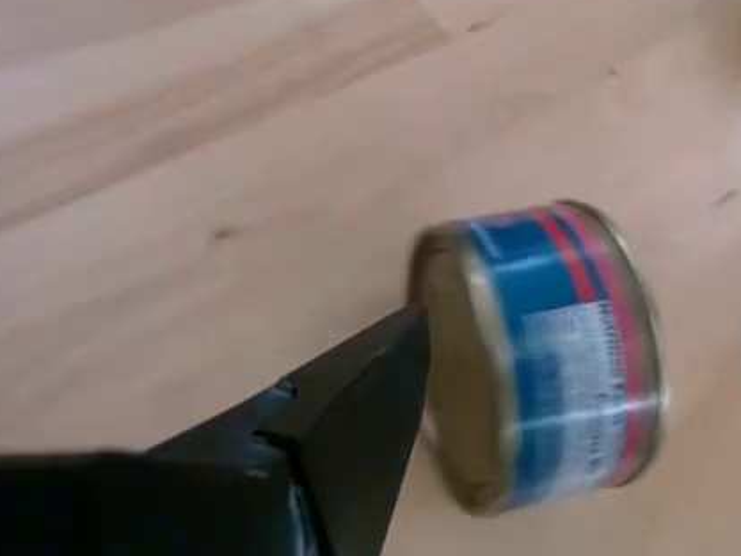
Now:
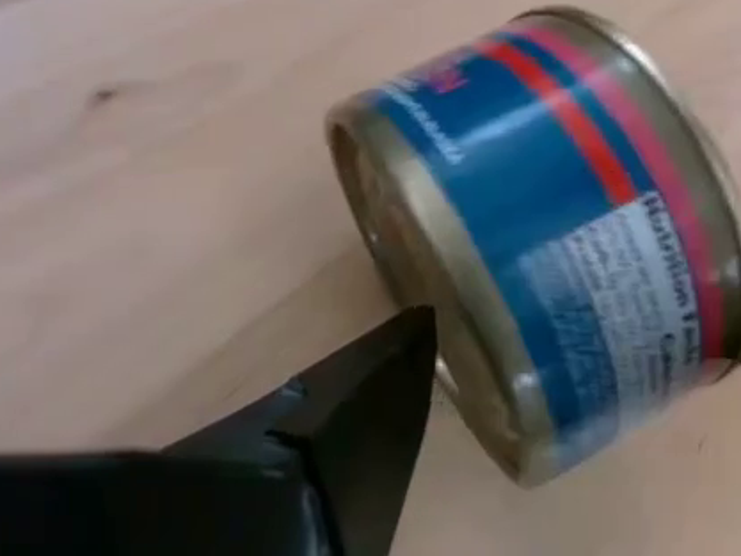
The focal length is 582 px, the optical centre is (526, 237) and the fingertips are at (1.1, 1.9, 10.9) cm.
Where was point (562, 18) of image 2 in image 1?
[580, 209]
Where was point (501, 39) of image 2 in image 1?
[543, 212]
